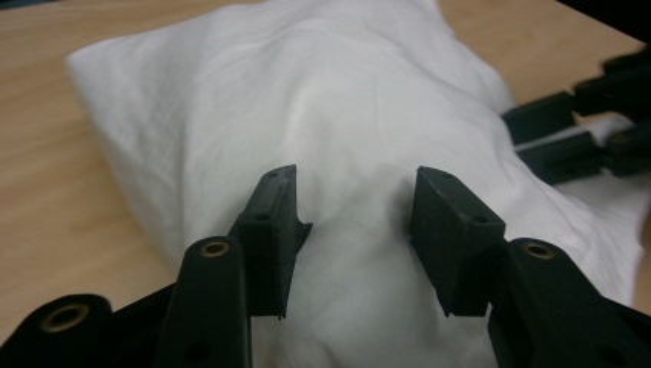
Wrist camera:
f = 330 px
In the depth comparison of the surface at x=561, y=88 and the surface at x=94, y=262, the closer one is the surface at x=94, y=262.
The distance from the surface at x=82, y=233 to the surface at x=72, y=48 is 7 inches.
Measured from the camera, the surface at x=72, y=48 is 10 inches away.
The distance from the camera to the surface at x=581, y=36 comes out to 14 inches.
